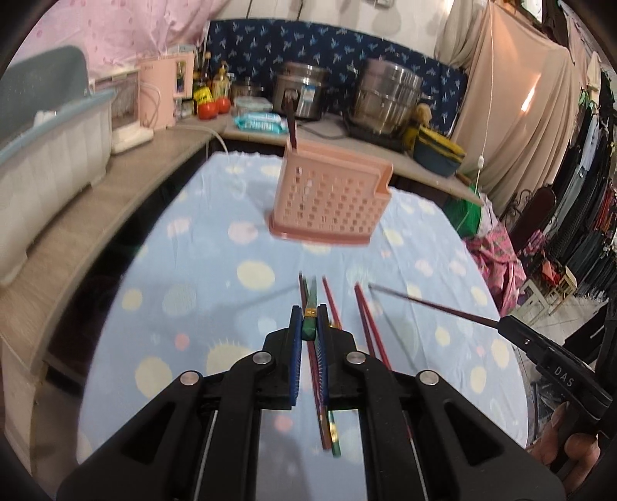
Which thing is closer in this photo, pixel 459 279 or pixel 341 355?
pixel 341 355

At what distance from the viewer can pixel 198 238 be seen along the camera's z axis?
0.337 m

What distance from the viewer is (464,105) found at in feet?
2.923

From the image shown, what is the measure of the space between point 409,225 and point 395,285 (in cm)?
21.3

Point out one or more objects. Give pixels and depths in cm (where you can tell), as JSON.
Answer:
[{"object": "blue spotted worktop", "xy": [201, 308], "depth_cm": 26.1}, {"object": "green chopstick", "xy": [309, 313]}, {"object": "pink perforated utensil basket", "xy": [332, 200], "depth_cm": 34.7}]

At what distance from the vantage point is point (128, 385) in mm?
167

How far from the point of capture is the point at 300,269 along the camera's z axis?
13.61 inches

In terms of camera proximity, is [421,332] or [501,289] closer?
[421,332]

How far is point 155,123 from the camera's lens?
1.719ft

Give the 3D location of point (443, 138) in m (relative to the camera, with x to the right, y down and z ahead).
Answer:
(0.619, -0.513, 0.880)

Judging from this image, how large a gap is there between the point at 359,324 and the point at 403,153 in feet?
2.908

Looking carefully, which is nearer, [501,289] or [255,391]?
[255,391]

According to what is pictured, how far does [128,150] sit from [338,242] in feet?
1.840

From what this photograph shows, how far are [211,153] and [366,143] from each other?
0.607 metres

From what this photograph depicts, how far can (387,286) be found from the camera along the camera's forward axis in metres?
0.362

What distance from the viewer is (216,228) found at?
1.184 feet

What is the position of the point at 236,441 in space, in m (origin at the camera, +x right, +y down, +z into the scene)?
(-0.016, 0.044, 0.039)

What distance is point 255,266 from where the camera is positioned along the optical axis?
12.95 inches
